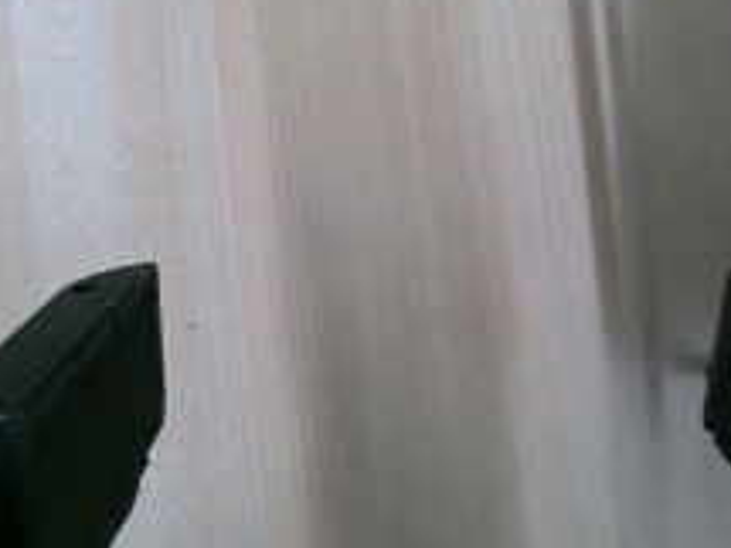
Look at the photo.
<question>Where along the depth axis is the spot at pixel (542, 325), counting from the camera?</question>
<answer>154 mm</answer>
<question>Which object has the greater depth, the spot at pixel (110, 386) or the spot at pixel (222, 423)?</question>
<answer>The spot at pixel (222, 423)</answer>
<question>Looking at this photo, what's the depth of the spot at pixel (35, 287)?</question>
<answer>151 mm</answer>
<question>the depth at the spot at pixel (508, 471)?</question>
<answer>155 mm</answer>
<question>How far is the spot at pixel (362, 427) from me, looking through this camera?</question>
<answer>154 mm</answer>
